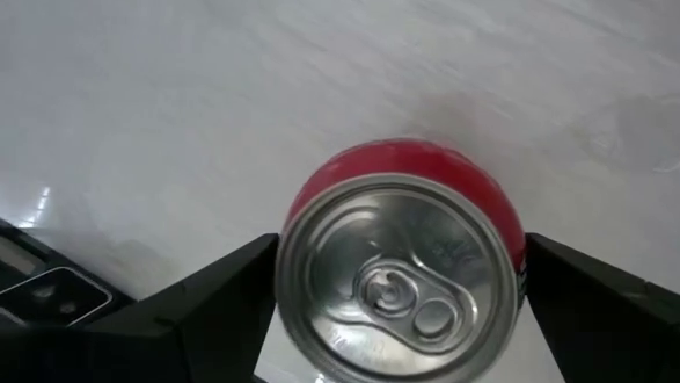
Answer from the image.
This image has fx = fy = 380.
Determine whether the red soda can at column 399, row 287 is within 4 centimetres of the end-effector fingertips. Yes
